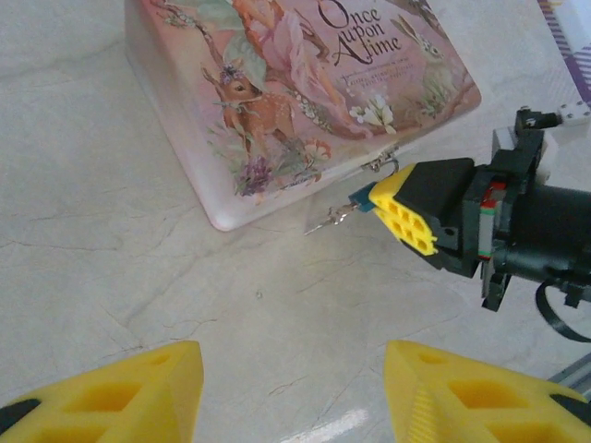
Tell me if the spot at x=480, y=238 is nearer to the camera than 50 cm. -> yes
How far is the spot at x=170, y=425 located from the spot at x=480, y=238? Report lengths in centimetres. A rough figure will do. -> 18 cm
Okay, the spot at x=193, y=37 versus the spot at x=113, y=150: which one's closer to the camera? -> the spot at x=193, y=37
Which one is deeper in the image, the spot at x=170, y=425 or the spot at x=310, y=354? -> the spot at x=310, y=354
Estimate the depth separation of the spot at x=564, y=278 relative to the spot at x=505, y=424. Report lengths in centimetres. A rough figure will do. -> 13 cm
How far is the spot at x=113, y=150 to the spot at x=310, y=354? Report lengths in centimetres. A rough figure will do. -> 21 cm
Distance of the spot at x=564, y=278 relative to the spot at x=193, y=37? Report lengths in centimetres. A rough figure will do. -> 25 cm
